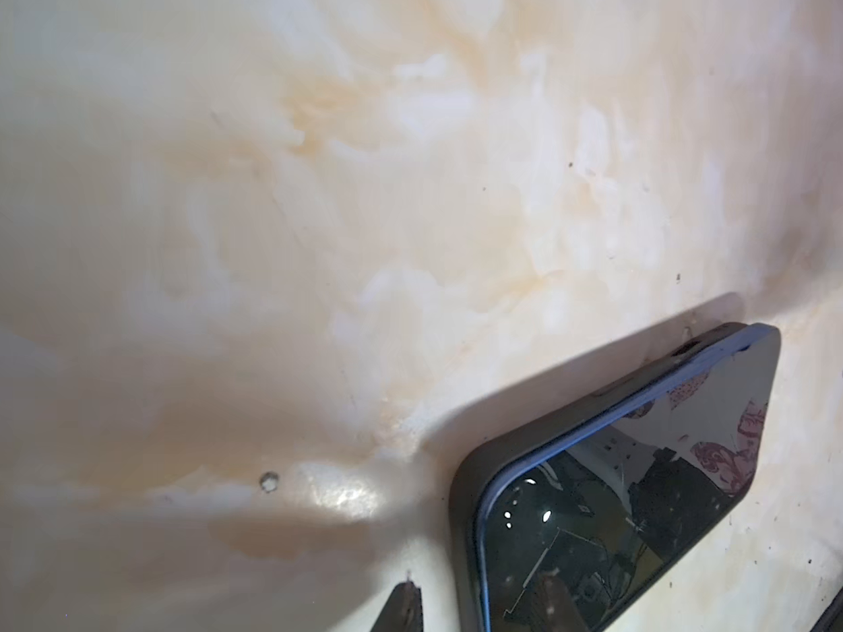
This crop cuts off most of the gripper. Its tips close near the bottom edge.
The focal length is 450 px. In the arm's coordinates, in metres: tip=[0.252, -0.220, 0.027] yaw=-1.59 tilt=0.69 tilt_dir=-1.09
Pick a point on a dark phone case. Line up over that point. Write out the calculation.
Dark phone case: pixel (461, 549)
Going straight down, the gripper lands at: (424, 569)
Offset right in the image ≈ 0.007 m
Offset up in the image ≈ 0.005 m
Image right, in the arm's axes = (cos(yaw), sin(yaw)) = (cos(-1.59), sin(-1.59)) = (-0.019, -1.000)
Image up, in the arm's axes = (-sin(yaw), cos(yaw)) = (1.000, -0.019)
Move = offset right × image right + offset up × image up = 0.007 × (-0.019, -1.000) + 0.005 × (1.000, -0.019) = (0.005, -0.007) m
Goal = tip + move = (0.252, -0.220) + (0.005, -0.007) = (0.257, -0.227) m
Length of the move = √(0.005² + (-0.007)²) = 0.009 m
Lined up already (within 0.02 m)? 0.009 < 0.02, so yes
